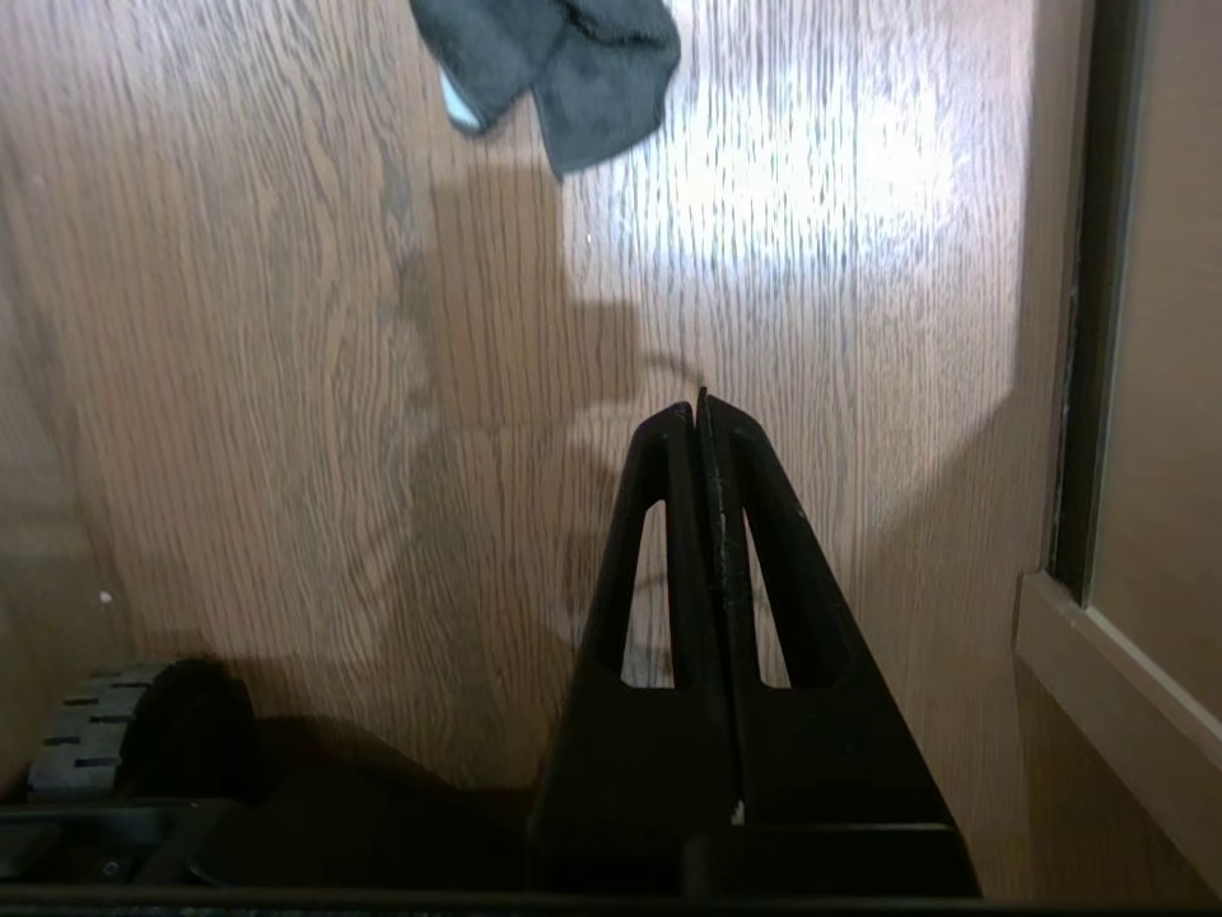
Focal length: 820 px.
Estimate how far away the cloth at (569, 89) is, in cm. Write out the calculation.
True span: about 12.3 cm
Endpoints: (442, 89), (668, 89)
Span in the image = 668 - 442 = 226 px
Distance = focal length * true span / span in the image = 820 * 12.3 / 226 = 44.6 cm
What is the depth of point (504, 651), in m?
0.557
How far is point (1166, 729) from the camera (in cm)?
37.8
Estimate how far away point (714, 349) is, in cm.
49.7
